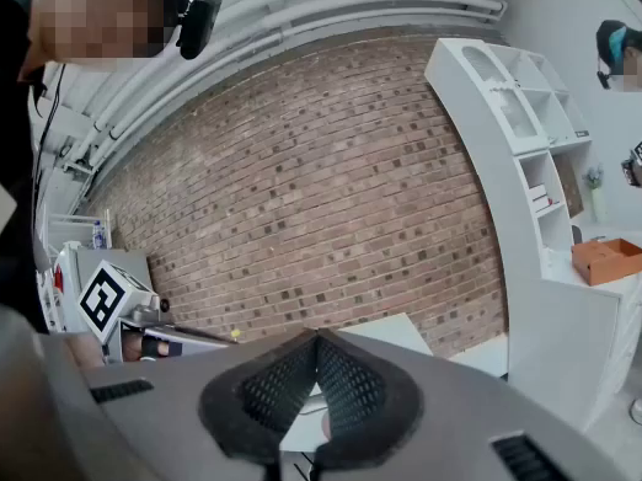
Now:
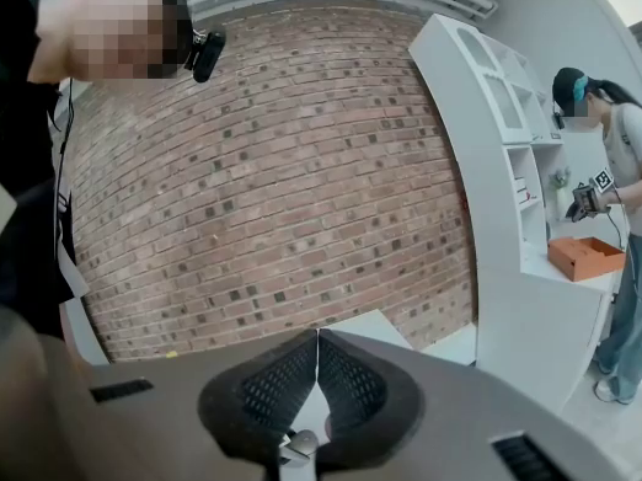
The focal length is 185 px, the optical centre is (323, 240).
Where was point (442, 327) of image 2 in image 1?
[471, 336]
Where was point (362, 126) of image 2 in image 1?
[387, 153]
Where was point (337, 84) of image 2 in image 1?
[364, 118]
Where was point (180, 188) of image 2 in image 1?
[244, 212]
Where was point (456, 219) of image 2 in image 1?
[482, 230]
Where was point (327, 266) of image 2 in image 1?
[360, 273]
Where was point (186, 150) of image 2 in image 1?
[248, 182]
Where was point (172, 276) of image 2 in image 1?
[236, 278]
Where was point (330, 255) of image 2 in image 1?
[362, 264]
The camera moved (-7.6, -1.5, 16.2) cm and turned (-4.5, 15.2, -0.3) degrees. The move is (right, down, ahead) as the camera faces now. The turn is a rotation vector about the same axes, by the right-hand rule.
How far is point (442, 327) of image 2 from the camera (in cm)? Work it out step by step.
Same point in image 1: (471, 336)
Lens distortion: too large to triangulate
Depth: about 84.9 cm
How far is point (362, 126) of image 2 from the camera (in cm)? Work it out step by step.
Same point in image 1: (387, 153)
Lens distortion: too large to triangulate
Depth: about 71.9 cm
